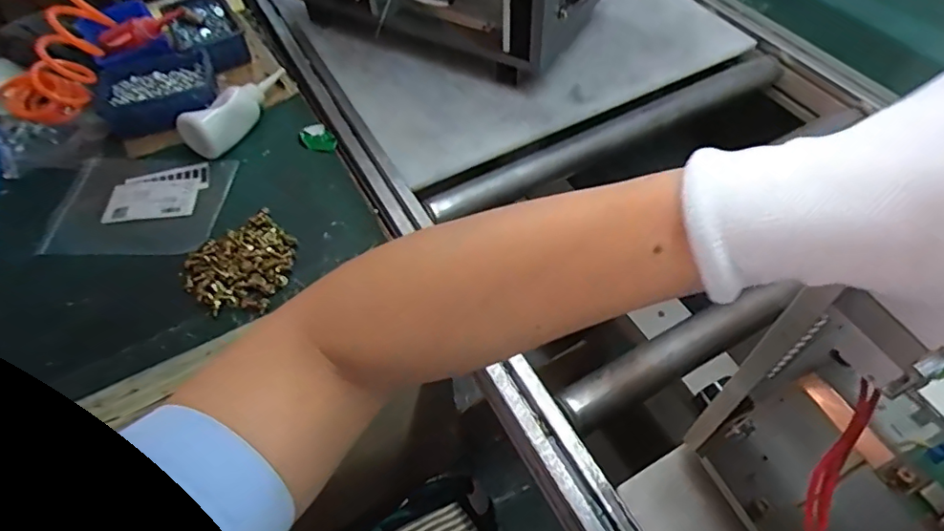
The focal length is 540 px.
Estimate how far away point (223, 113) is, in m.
0.69
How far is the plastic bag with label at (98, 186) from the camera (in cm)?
65.6
